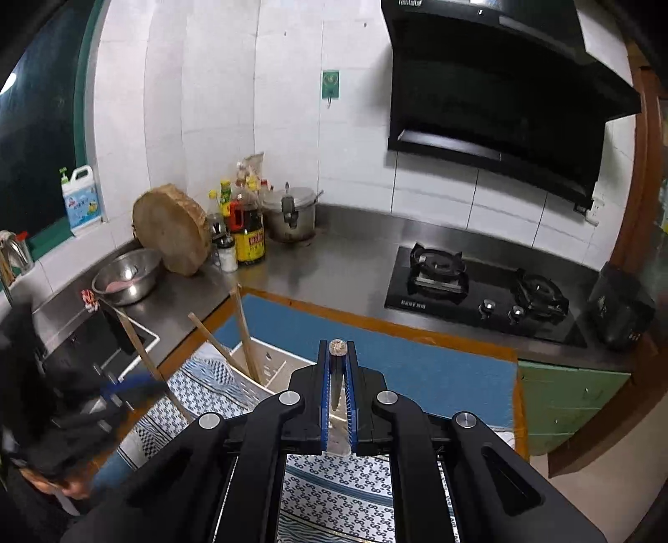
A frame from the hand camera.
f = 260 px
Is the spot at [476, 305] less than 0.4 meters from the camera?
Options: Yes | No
No
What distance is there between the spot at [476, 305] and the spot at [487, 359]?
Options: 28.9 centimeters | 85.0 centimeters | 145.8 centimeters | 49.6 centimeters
28.9 centimeters
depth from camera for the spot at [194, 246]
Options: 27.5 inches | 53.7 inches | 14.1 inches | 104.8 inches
27.5 inches
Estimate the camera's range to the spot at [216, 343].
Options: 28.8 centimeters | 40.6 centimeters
28.8 centimeters
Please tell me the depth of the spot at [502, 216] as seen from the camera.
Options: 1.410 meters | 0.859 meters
0.859 meters
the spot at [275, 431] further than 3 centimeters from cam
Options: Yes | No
Yes
